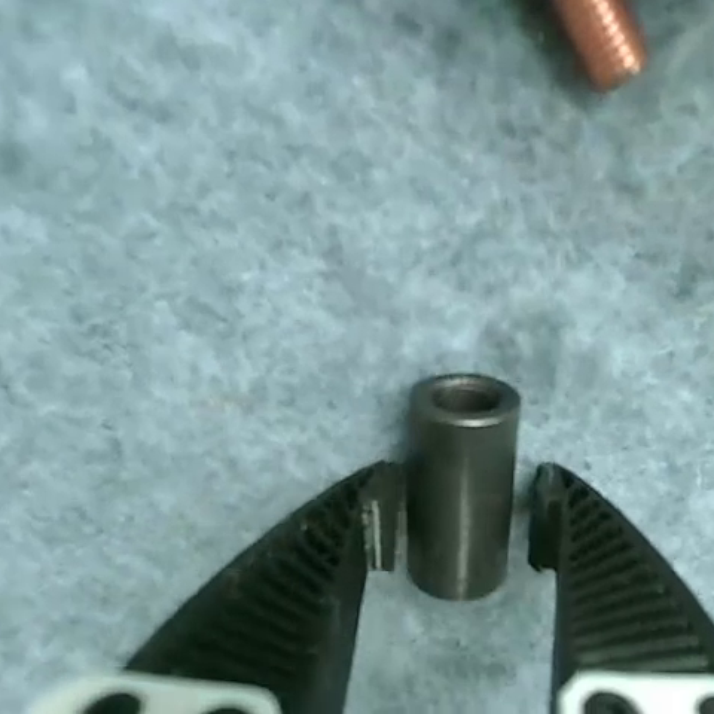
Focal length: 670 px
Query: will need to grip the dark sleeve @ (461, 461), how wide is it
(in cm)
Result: 1.7 centimeters
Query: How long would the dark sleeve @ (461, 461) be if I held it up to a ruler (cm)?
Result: 3.8 centimeters
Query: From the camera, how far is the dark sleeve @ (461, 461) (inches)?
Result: 4.0 inches
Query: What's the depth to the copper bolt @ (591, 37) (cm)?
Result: 8.8 centimeters
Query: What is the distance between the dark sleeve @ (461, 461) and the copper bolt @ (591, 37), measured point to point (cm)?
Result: 6.1 centimeters
